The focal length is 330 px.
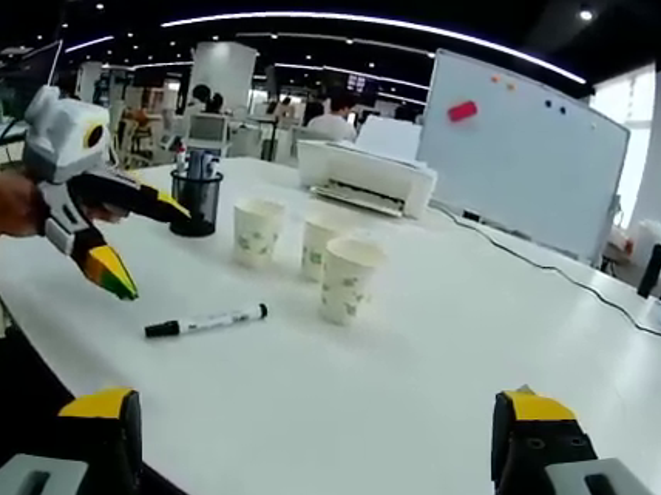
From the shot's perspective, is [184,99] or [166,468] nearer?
[166,468]

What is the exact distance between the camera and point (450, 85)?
107.1cm

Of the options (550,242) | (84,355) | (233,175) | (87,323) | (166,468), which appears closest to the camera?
(166,468)

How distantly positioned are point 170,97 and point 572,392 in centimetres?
605.2

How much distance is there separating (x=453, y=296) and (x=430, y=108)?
0.90 m

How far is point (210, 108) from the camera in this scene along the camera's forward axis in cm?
327.7

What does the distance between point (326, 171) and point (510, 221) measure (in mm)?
758

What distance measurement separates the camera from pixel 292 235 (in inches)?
23.79

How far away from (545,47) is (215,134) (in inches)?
168.19

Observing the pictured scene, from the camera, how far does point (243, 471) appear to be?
173 millimetres

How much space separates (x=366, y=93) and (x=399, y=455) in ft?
11.43

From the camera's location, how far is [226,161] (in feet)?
4.11

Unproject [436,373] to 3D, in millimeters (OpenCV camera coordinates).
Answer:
(113, 133, 311)

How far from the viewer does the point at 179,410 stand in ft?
0.67

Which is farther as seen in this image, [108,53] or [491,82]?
[108,53]

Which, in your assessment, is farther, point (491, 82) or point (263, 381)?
point (491, 82)

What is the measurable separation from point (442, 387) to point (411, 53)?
559.6 centimetres

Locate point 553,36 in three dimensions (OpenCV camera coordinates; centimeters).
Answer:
(276.7, -259.0, 260.6)

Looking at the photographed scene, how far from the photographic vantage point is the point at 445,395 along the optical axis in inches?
11.07

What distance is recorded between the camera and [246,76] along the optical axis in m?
4.92

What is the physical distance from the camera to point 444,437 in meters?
0.23

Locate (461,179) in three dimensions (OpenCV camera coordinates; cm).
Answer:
(50.7, -26.3, 116.6)

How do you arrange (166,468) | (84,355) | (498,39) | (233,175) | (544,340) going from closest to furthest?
1. (166,468)
2. (84,355)
3. (544,340)
4. (233,175)
5. (498,39)
